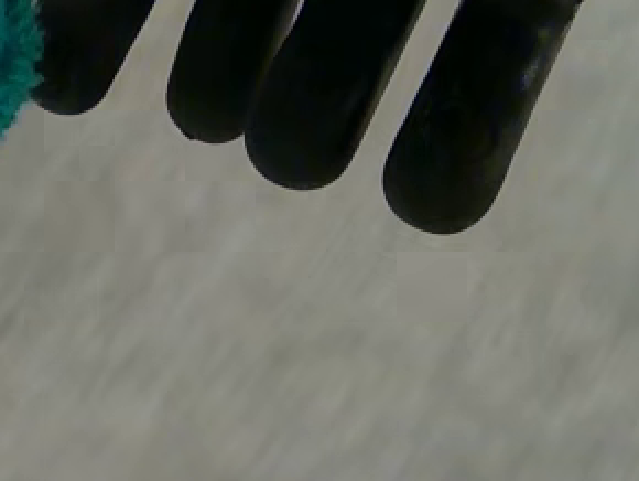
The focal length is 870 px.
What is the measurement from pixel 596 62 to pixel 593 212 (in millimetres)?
97

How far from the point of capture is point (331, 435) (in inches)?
22.54

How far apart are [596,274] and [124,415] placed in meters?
0.316

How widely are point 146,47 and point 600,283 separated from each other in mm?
334

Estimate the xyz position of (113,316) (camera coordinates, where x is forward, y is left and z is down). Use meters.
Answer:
(0.580, 0.140, 0.052)

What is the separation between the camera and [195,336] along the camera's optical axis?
57.9cm

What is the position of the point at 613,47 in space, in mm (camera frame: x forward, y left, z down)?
(586, -185, -124)

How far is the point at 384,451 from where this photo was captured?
1.875 ft

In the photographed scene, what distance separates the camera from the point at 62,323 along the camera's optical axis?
581mm

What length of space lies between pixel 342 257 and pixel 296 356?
2.82 inches

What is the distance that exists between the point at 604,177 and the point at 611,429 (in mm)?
155

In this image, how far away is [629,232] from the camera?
1.896 feet

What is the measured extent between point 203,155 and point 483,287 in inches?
7.91

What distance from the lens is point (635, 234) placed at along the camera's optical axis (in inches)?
22.73

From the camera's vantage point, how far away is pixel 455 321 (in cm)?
57.6

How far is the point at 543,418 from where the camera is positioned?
1.873 feet

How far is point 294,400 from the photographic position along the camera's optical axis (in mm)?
574

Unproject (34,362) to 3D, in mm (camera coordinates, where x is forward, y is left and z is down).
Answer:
(579, 196, 85)
